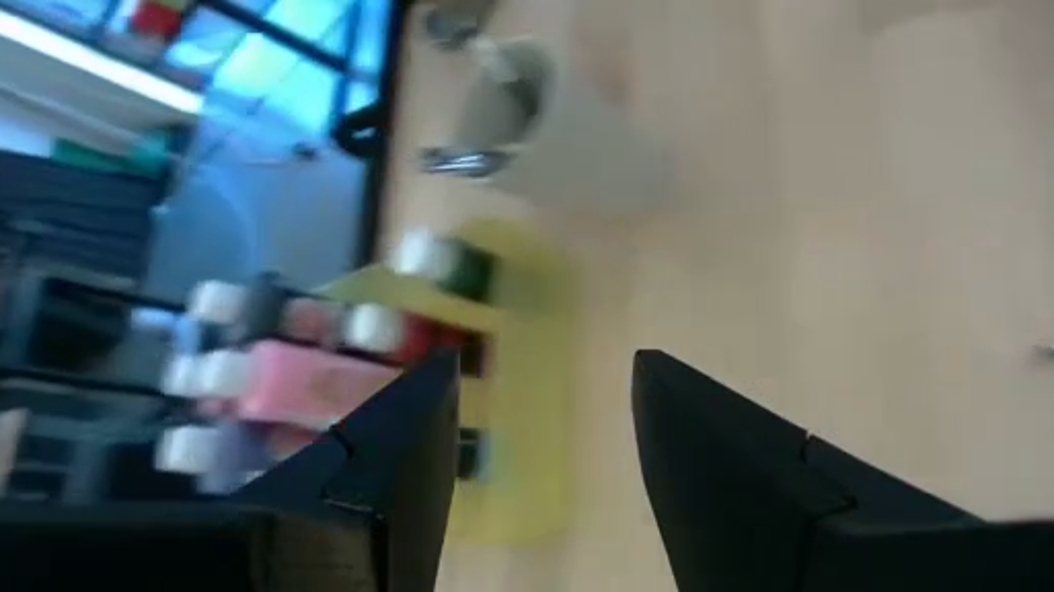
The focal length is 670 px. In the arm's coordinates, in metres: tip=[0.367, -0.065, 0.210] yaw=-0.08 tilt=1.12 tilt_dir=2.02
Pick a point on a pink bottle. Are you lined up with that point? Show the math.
Pink bottle: at (309, 385)
Where the gripper would land, going straight down: (952, 525)
Error right in the picture ≈ -0.293 m
Error up in the picture ≈ 0.107 m
Picture right, in the arm's axes = (cos(yaw), sin(yaw)) = (cos(-0.08), sin(-0.08)) = (0.997, -0.080)
Picture up, in the arm's axes = (-sin(yaw), cos(yaw)) = (0.080, 0.997)
Move = error right × picture right + error up × picture up = -0.293 × (0.997, -0.080) + 0.107 × (0.080, 0.997) = (-0.284, 0.130) m
Target = tip + move = (0.367, -0.065) + (-0.284, 0.130) = (0.083, 0.065) m
Length of the move = √((-0.284)² + 0.130²) = 0.312 m
Lined up (within 0.02 m)? 0.312 ≥ 0.02, so no
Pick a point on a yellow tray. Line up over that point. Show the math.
Yellow tray: at (510, 504)
Where the gripper would land, going straight down: (952, 525)
Error right in the picture ≈ -0.182 m
Error up in the picture ≈ 0.028 m
Picture right, in the arm's axes = (cos(yaw), sin(yaw)) = (cos(-0.08), sin(-0.08)) = (0.997, -0.080)
Picture up, in the arm's axes = (-sin(yaw), cos(yaw)) = (0.080, 0.997)
Move = error right × picture right + error up × picture up = -0.182 × (0.997, -0.080) + 0.028 × (0.080, 0.997) = (-0.179, 0.042) m
Target = tip + move = (0.367, -0.065) + (-0.179, 0.042) = (0.188, -0.023) m
Length of the move = √((-0.179)² + 0.042²) = 0.184 m
Already lined up (within 0.02 m)? 0.184 ≥ 0.02, so no
